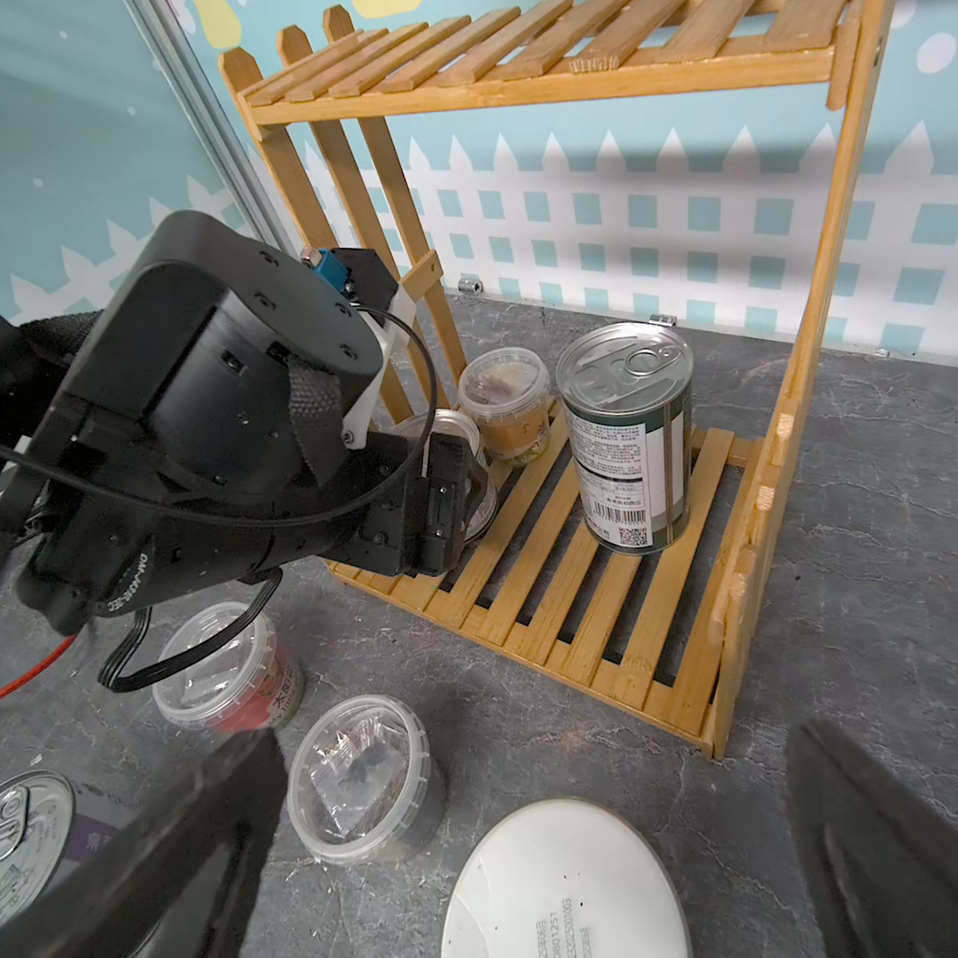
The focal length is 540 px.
Prompt: How far is the white-lidded jar from me, looking through this camera in inches?
Response: approx. 7.6 inches

Prompt: How far is the grey marbled worktop from me, looking through this camera in inches?
Response: approx. 14.3 inches

Prompt: How far is the paper-labelled metal tin from me, looking through this camera in inches?
Response: approx. 11.7 inches

Prompt: Can you estimate how wide the paper-labelled metal tin actually is in inches?
Response: approx. 2.7 inches

Prompt: How long is the paper-labelled metal tin, as best you can tell in inches?
Response: approx. 5.5 inches

